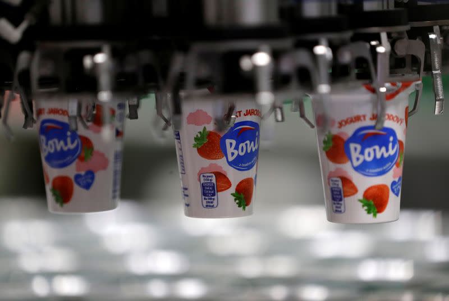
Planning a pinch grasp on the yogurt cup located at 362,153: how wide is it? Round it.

0.06 m

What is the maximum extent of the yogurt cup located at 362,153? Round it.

0.09 m

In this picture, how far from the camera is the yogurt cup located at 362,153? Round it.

0.75 m

